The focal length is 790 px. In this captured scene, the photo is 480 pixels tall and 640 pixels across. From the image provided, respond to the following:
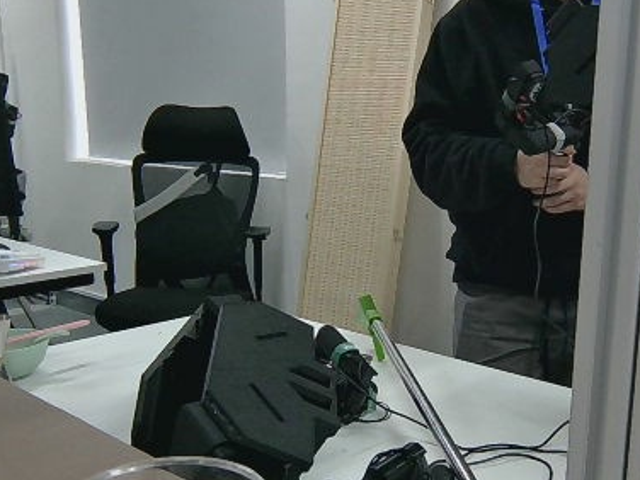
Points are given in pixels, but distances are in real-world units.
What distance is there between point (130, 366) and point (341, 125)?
67.85 inches

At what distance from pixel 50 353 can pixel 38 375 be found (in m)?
0.115

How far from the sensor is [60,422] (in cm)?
81.6

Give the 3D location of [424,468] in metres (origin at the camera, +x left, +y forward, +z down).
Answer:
(-0.092, 0.681, 0.203)

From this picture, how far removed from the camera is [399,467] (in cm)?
66.5

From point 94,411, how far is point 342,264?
1.755m

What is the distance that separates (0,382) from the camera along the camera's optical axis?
94.3cm

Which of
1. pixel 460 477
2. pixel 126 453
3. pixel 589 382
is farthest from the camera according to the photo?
pixel 460 477

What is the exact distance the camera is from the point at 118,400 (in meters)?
1.162

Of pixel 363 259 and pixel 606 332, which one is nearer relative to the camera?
pixel 606 332

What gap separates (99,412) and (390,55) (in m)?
1.930

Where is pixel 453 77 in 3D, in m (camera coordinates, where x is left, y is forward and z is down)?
(-0.240, 1.414, -0.291)

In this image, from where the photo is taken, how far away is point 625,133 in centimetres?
34.6

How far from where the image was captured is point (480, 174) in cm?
128.6

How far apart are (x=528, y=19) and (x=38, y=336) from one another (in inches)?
38.06

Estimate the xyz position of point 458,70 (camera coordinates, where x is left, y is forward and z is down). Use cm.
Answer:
(-24.7, 140.5, -30.1)

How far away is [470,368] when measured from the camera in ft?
4.228

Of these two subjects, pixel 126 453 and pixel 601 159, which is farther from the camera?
pixel 126 453

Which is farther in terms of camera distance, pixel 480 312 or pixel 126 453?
pixel 480 312

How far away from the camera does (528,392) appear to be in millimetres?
1167

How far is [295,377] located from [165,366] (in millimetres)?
139

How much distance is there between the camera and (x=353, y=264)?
2800 millimetres

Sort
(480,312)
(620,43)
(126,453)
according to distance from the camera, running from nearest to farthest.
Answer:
(620,43)
(126,453)
(480,312)
